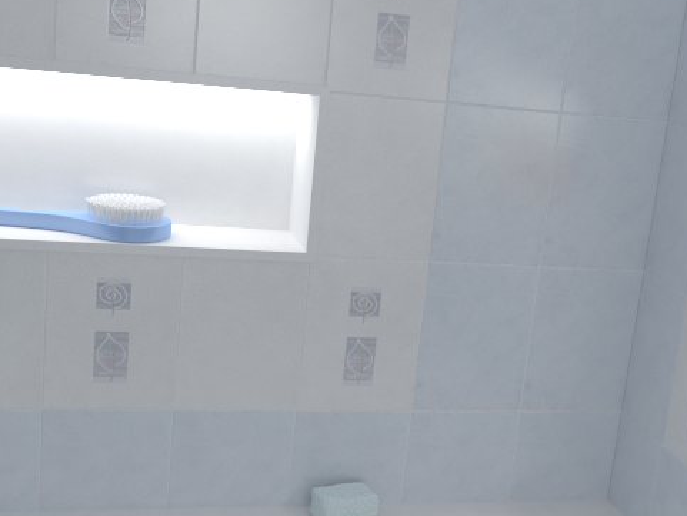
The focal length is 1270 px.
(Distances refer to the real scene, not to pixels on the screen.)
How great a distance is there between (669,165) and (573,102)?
0.84ft

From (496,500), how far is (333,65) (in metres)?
1.04

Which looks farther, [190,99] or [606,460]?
[606,460]

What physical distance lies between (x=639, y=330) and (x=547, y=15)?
0.73 meters

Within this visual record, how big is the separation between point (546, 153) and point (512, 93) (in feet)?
0.49

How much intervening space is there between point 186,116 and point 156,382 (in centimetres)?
55

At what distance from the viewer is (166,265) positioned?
8.35 ft

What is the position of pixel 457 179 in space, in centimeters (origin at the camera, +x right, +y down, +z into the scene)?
(24, -16, 263)

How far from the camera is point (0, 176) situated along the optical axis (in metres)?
2.63

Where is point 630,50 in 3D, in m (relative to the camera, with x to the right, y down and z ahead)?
(0.60, -0.44, 2.64)

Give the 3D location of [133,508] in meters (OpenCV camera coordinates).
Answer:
(-0.43, 0.52, 2.65)

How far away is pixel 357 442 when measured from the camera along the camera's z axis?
8.94 feet

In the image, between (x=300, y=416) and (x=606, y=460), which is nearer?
(x=300, y=416)

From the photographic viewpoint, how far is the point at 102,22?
2.41 m

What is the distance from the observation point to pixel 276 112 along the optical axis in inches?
107

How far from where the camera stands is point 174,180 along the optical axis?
106 inches

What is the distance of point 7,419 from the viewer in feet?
8.37

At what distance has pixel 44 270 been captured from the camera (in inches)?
98.3

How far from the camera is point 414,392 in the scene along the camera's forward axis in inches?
107

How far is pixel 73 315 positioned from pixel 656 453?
1.24m

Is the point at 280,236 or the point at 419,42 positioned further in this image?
the point at 280,236
